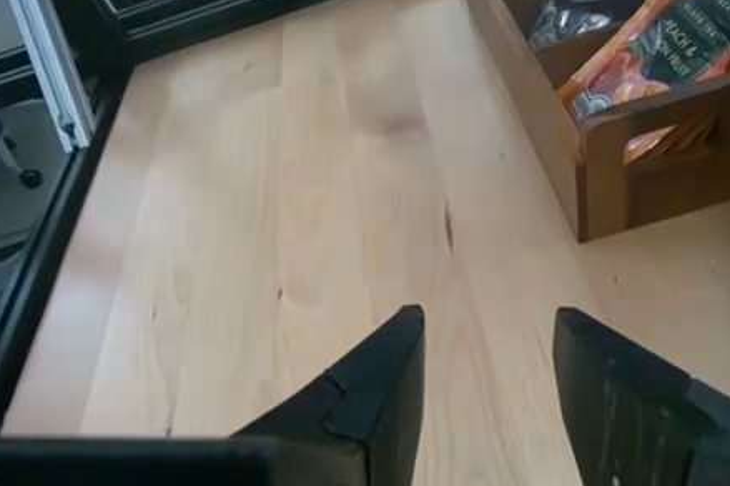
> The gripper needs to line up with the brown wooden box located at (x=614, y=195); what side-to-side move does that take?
Right 60 millimeters.
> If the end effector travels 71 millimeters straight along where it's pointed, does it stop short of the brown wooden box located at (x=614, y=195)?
Yes.
